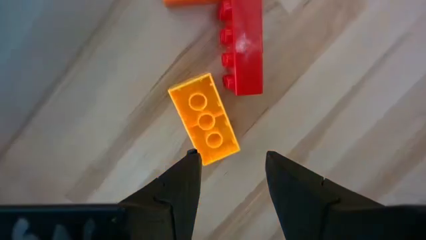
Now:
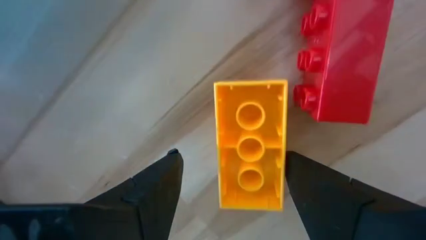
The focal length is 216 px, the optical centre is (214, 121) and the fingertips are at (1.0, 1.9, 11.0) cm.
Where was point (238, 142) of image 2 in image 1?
[197, 120]
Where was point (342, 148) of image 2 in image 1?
[259, 111]
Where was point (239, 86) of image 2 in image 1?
[184, 87]
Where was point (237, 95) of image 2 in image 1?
[185, 92]
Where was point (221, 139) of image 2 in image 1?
[186, 122]
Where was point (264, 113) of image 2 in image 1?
[205, 97]
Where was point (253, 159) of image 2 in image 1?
[210, 126]
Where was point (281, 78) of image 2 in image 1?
[209, 73]
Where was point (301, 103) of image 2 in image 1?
[226, 85]
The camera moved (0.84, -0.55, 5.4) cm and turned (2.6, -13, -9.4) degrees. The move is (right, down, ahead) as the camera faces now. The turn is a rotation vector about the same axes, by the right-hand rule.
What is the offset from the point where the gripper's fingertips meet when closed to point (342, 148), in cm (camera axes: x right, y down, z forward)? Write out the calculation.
Match in image 1: (259, 111)
Lens distortion: small, but the parallax is too slight for a reliable depth
Depth by eye ≈ 11.7 cm
Right of the camera = (x − centre x) × depth ÷ focal length = (342 − 214) × 11.7 ÷ 216 = 6.9 cm
Down from the camera = (y − centre y) × depth ÷ focal length = (148 − 121) × 11.7 ÷ 216 = 1.5 cm
From the fingertips = (right, down, depth) − fingertips = (6.9, 1.5, 11.7) − (1.0, 1.9, 11.0) = (5.9, -0.4, 0.7) cm
Between the fingers? no
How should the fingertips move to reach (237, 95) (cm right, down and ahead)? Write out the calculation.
Match in image 1: (185, 92)
Lens distortion: small
With the camera's turn undone = (185, 92) rotated by (-2.6, 13, 9.4) degrees = (238, 102)
Disparity in y = 102 − 95 = 7 px, too small to triangulate
Depth by eye ≈ 9.6 cm
Right of the camera = (x − centre x) × depth ÷ focal length = (237 − 214) × 9.6 ÷ 216 = 1.0 cm
Down from the camera = (y − centre y) × depth ÷ focal length = (95 − 121) × 9.6 ÷ 216 = -1.2 cm
From the fingertips = (right, down, depth) − fingertips = (1.0, -1.2, 9.6) − (1.0, 1.9, 11.0) = (0.0, -3.1, -1.4) cm
Between the fingers? no
